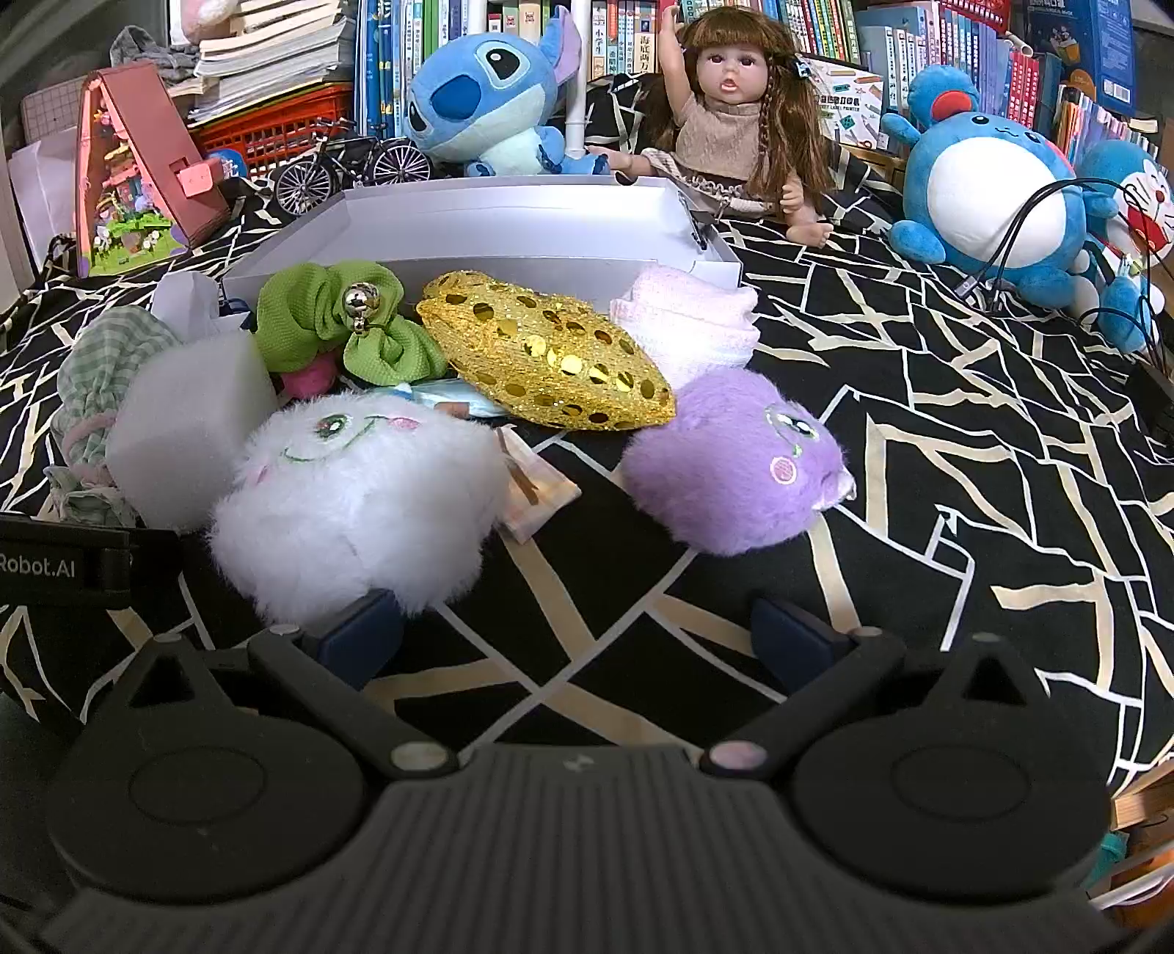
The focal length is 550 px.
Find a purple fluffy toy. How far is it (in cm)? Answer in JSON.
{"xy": [743, 468], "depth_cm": 15.2}
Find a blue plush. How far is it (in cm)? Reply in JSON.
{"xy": [483, 97], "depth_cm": 38.4}
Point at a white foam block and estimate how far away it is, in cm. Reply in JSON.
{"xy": [193, 405], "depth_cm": 14.8}
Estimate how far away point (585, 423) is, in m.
0.166
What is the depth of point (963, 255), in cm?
39.8
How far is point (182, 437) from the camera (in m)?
0.142
